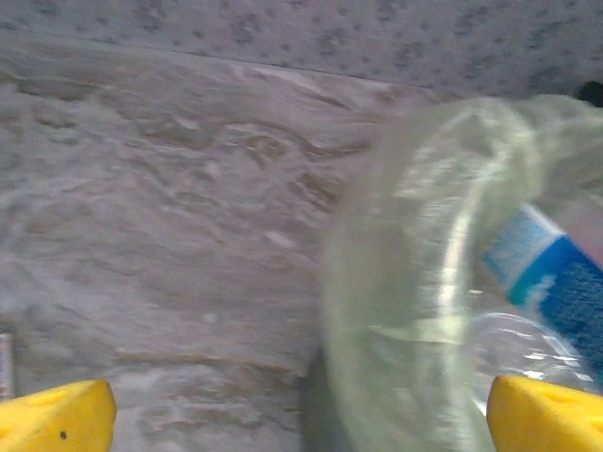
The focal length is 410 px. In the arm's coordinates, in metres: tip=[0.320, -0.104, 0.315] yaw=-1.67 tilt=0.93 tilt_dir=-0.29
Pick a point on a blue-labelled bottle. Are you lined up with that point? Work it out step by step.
Blue-labelled bottle: pixel (568, 305)
Where the gripper would land if lowered vertically: (213, 436)
Gap right in the picture ≈ 0.132 m
Gap up in the picture ≈ 0.047 m
Picture right, in the arm's axes = (cos(yaw), sin(yaw)) = (cos(-1.67), sin(-1.67)) = (-0.099, -0.995)
Picture up, in the arm's axes = (-sin(yaw), cos(yaw)) = (0.995, -0.099)
Move = gap right × picture right + gap up × picture up = 0.132 × (-0.099, -0.995) + 0.047 × (0.995, -0.099) = (0.034, -0.136) m
Target = tip + move = (0.320, -0.104) + (0.034, -0.136) = (0.354, -0.240) m
Distance to move = √(0.034² + (-0.136)²) = 0.140 m
Lined up (within 0.02 m)? 0.140 ≥ 0.02, so no
